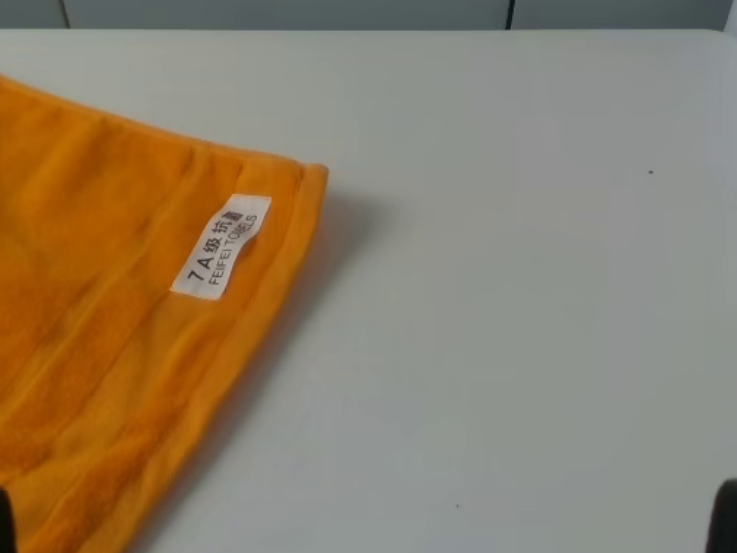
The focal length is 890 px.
(1) What's the z-distance of the towel at pixel (25, 308) from the camera?
a: 44 cm
b: 23 cm
Solution: a
(2) What's the z-distance of the label at pixel (219, 248) from the camera?
a: 102 cm
b: 150 cm
c: 69 cm
d: 47 cm
Solution: d
(3) What's the z-distance of the spot at (155, 415) from the camera?
a: 74 cm
b: 250 cm
c: 136 cm
d: 40 cm
Solution: d
(4) What's the z-distance of the spot at (313, 210) from the camera?
a: 170 cm
b: 318 cm
c: 48 cm
d: 90 cm
Solution: c
